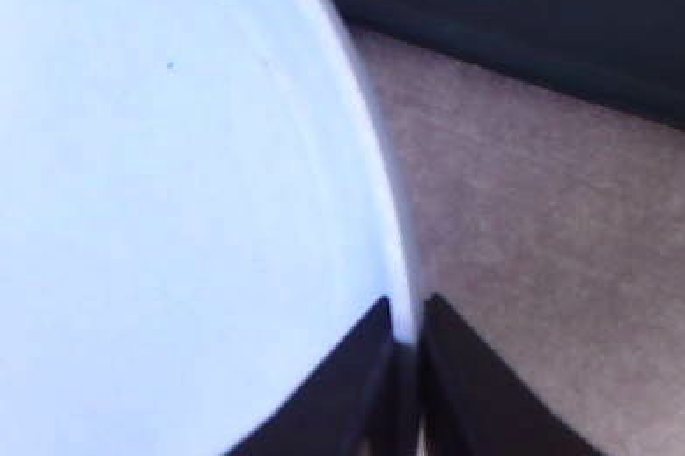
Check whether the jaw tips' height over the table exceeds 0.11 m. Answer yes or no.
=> Yes
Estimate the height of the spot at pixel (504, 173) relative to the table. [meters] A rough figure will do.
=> About 0.00 m
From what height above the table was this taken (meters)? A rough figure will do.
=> About 0.29 m
